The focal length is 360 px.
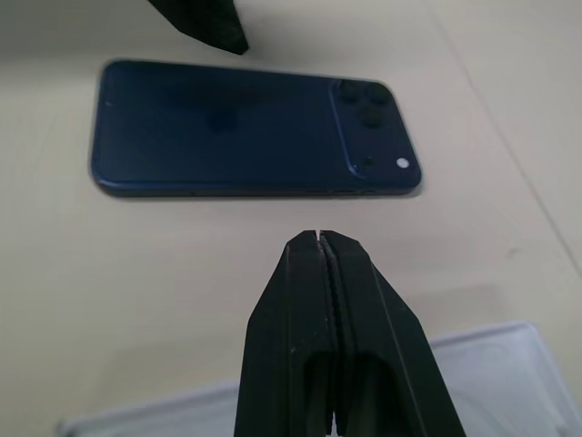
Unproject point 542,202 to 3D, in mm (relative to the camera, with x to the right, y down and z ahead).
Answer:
(158, -10, 218)

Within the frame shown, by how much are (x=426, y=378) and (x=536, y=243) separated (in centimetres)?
18.9

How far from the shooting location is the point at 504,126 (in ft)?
0.80

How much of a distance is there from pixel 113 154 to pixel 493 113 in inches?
9.48

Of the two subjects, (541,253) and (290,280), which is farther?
(541,253)

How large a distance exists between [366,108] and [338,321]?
16.6 centimetres

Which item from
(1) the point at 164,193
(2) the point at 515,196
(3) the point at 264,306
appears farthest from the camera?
(2) the point at 515,196

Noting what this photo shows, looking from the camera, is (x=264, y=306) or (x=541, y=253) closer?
(x=264, y=306)

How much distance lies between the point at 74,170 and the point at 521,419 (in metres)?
0.22

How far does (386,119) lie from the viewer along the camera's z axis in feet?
0.67

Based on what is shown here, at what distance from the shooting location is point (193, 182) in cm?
15.6

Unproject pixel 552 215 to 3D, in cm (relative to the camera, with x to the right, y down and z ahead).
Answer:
(16.2, -0.2, 21.5)

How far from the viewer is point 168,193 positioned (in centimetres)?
15.6

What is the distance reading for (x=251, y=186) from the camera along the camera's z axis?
0.17 metres

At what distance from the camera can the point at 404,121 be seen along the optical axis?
207mm

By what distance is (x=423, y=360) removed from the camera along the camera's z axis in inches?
2.30

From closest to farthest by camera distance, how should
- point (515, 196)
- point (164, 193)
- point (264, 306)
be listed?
point (264, 306), point (164, 193), point (515, 196)

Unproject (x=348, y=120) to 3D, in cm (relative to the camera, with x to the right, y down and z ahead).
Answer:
(3.4, -5.4, 19.7)

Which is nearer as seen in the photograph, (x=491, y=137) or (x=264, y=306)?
(x=264, y=306)

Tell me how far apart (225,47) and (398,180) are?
121 mm

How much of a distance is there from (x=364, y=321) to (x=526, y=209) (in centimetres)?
20.1

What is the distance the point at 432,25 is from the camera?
0.28 metres

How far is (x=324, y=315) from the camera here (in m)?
0.06
